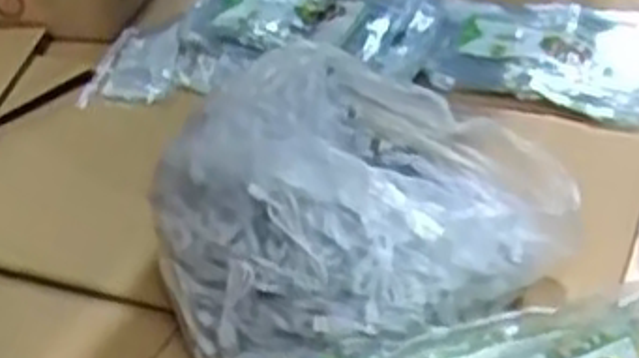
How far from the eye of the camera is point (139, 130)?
132.4 centimetres

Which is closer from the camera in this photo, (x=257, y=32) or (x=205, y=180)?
(x=205, y=180)

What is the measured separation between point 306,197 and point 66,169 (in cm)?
39.7

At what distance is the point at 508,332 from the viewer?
845 mm

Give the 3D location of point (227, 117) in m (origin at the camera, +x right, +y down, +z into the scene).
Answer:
(-0.077, -0.052, 1.002)

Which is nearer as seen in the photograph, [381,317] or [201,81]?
[381,317]

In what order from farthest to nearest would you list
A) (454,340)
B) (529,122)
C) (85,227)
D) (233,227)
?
1. (529,122)
2. (85,227)
3. (233,227)
4. (454,340)

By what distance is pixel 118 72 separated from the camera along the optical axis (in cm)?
146.5

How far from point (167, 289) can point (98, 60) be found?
54.1cm

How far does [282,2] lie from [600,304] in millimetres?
767

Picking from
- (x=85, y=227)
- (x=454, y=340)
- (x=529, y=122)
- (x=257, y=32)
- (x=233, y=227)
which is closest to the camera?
(x=454, y=340)

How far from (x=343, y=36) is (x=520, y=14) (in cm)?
21.8

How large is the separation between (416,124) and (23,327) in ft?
1.295

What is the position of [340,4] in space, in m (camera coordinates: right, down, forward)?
(0.025, -0.215, 1.479)

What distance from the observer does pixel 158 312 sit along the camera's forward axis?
1010 mm

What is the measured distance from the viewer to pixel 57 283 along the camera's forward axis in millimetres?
1073

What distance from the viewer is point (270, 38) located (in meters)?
1.465

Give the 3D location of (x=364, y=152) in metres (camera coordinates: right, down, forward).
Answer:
(0.041, -0.024, 1.084)

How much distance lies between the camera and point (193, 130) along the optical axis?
100.6cm

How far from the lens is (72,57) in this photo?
152.6 centimetres

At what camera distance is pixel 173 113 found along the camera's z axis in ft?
4.464

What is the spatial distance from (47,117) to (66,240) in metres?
0.280
